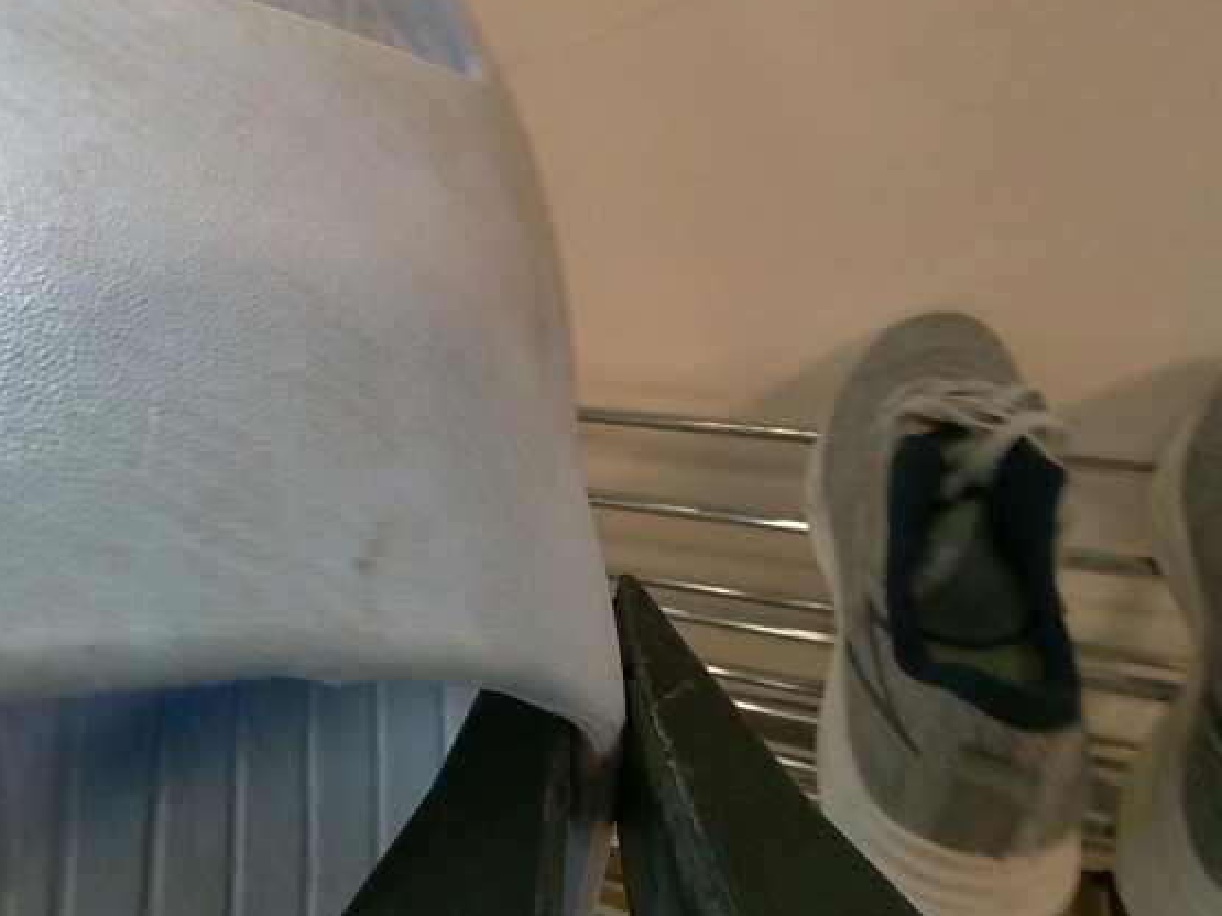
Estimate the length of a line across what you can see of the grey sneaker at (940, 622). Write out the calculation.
Actual size: about 7.2 cm
Opposite edges: (837, 626), (1061, 618)
Size in the image = sqrt((1061 - 837)^2 + (626 - 618)^2) = 224 px
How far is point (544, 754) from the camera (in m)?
0.068
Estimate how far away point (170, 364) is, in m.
0.060
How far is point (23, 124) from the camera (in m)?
0.063
